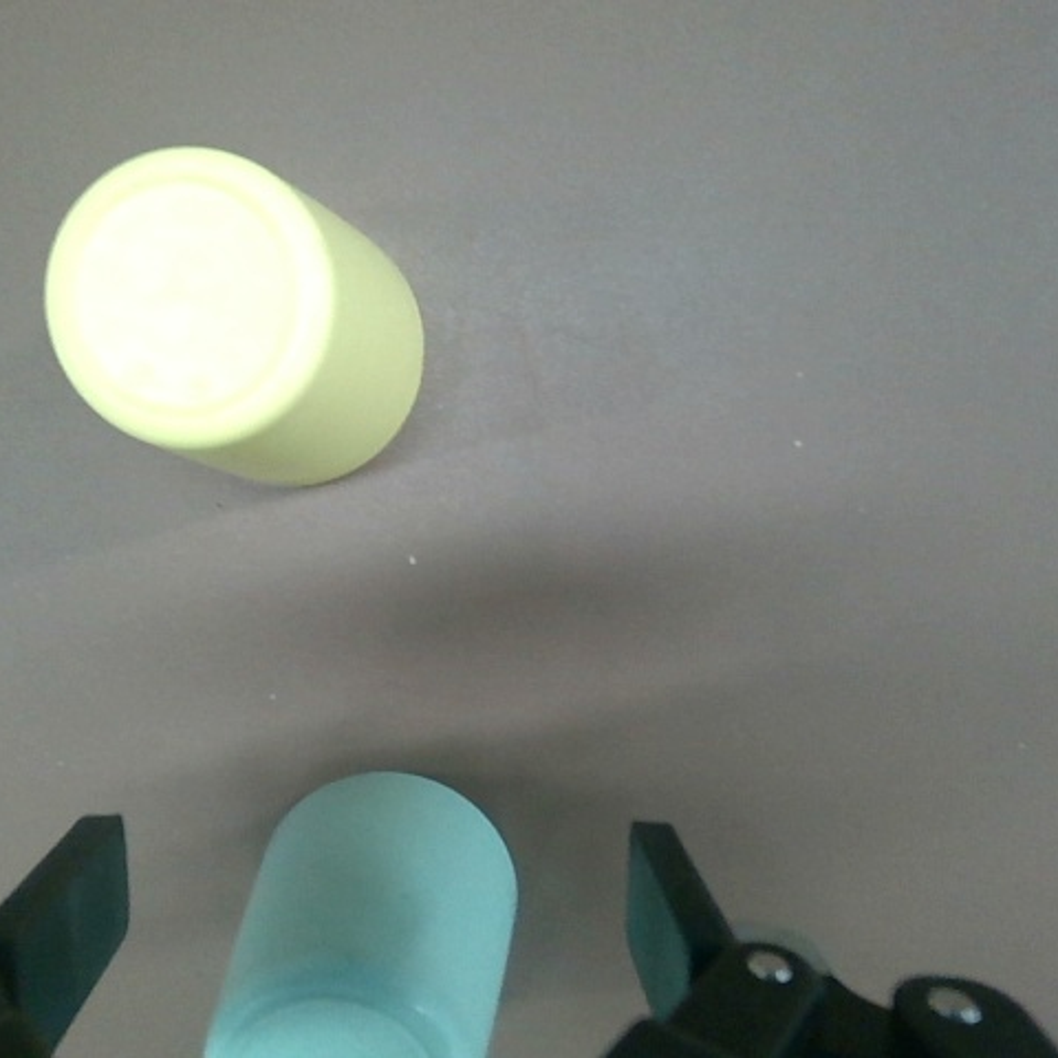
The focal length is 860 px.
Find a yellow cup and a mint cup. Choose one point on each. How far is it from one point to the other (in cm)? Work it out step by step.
Yellow cup: at (228, 309), depth ≈ 15.9 cm
Mint cup: at (382, 915), depth ≈ 18.6 cm
Gap across the image ≈ 12.8 cm
Depth gap = 18.6 - 15.9 = 2.7 cm
Straight-line distance = sqrt(gap across the image^2 + depth gap^2) = sqrt(12.8^2 + 2.7^2) = 13.1 cm
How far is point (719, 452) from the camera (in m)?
0.235
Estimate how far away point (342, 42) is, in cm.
23.4
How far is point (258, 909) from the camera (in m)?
0.203
